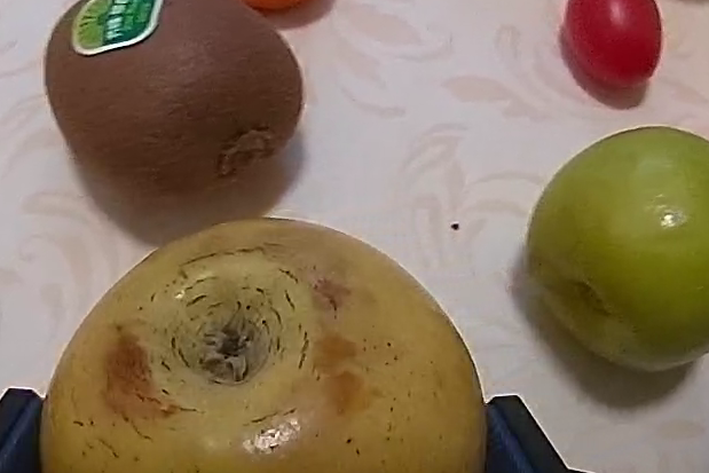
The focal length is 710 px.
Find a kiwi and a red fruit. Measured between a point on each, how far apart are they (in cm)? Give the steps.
Kiwi: at (171, 88), depth ~ 13.6 cm
Red fruit: at (611, 22), depth ~ 17.5 cm
Gap in the image plane ~ 11.8 cm
Depth gap = 17.5 - 13.6 = 3.9 cm
Straight-line distance = sqrt(gap in the image plane**2 + depth gap**2) = sqrt(11.8**2 + 3.9**2) = 12.4 cm
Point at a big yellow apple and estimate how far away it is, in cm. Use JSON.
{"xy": [267, 425], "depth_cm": 8.1}
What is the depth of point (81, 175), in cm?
17.0
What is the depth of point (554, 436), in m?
0.140
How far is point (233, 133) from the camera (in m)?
0.142
